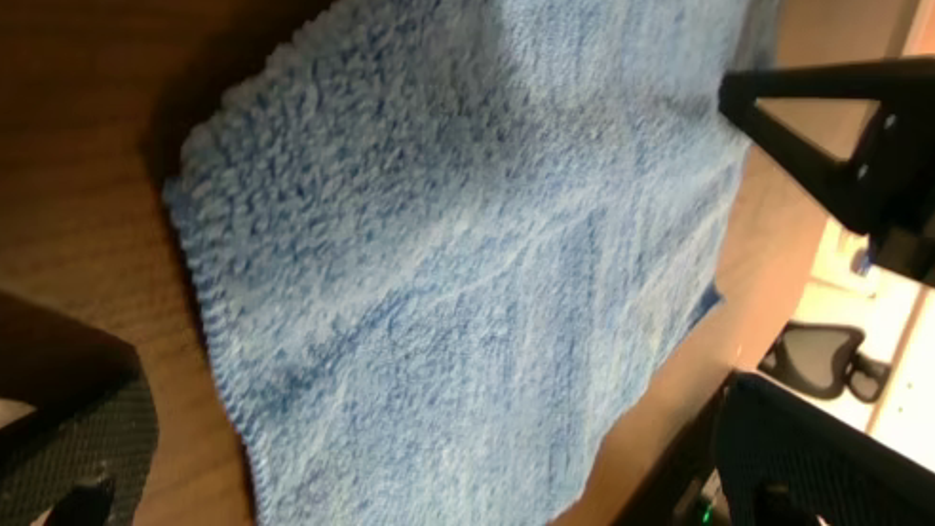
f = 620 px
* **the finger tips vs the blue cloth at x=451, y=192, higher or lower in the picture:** lower
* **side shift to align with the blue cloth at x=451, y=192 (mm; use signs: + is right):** 6
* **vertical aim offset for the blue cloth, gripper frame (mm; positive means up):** 11
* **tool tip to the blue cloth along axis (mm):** 51
